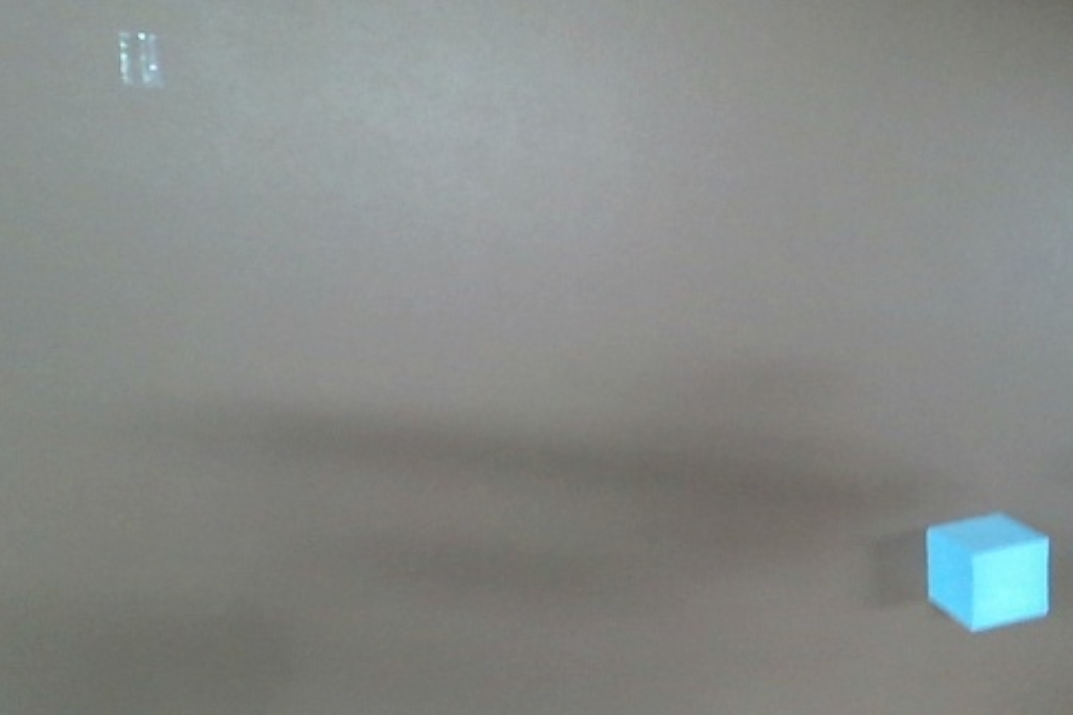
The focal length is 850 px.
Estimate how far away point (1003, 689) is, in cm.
69.4
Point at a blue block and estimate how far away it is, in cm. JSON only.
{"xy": [990, 571], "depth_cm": 61.0}
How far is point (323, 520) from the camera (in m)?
0.583
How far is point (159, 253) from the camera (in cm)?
52.7
